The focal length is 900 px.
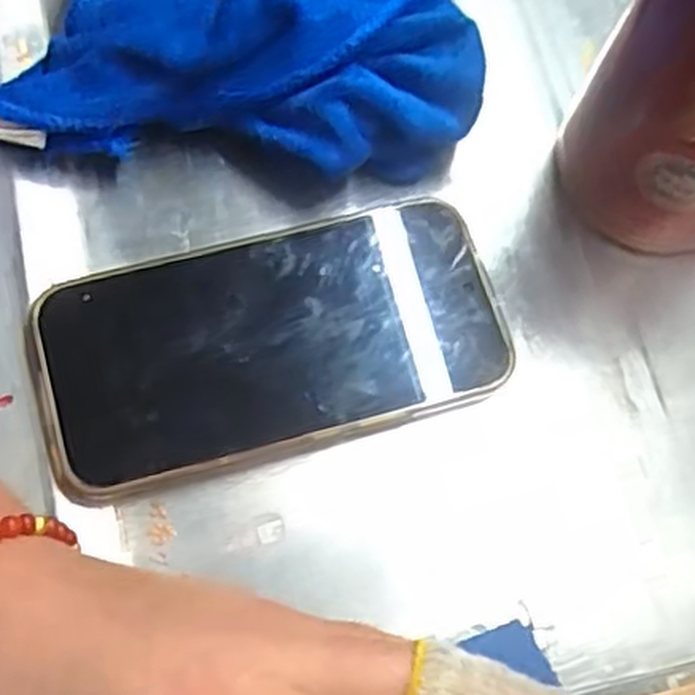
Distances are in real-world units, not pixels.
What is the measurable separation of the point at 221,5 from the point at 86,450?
0.156 metres

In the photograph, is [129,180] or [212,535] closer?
[212,535]

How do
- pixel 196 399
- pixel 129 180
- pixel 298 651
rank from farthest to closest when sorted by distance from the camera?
pixel 129 180
pixel 196 399
pixel 298 651

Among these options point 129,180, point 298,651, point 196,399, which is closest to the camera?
point 298,651

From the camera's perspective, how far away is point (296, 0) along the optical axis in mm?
301

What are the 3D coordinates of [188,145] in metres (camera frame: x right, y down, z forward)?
(-0.061, -0.077, 0.339)

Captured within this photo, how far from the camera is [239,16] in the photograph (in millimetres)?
301

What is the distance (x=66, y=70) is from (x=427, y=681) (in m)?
0.242

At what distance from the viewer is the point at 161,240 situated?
0.325 meters

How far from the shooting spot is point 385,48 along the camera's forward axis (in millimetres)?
320

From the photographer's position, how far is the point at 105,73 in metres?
0.316

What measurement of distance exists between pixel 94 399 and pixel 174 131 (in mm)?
108

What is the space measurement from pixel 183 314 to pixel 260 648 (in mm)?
131

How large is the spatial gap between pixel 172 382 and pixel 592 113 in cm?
17.2

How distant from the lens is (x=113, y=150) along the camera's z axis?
0.325 m

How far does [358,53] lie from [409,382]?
116 mm

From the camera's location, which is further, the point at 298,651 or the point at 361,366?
the point at 361,366

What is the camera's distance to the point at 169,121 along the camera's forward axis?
1.077 ft

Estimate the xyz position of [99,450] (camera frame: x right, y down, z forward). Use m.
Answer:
(-0.082, 0.034, 0.288)

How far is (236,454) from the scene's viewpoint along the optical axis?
293 mm

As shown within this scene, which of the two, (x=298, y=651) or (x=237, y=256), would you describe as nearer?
(x=298, y=651)

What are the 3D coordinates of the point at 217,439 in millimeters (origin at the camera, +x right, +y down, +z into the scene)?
(-43, 31, 294)

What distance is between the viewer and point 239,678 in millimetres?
204
